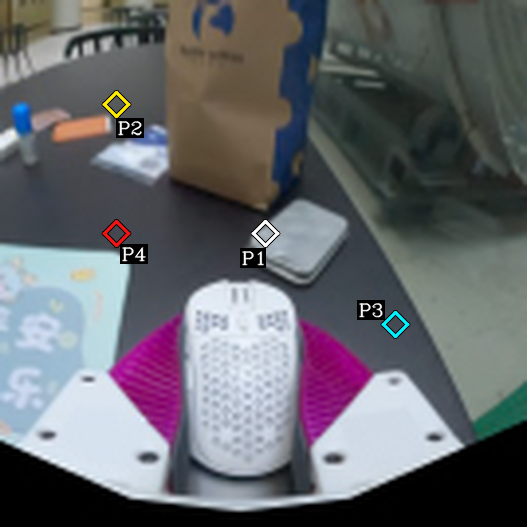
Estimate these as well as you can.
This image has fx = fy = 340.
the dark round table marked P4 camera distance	30.6cm
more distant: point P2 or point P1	Point P2
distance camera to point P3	26.4cm
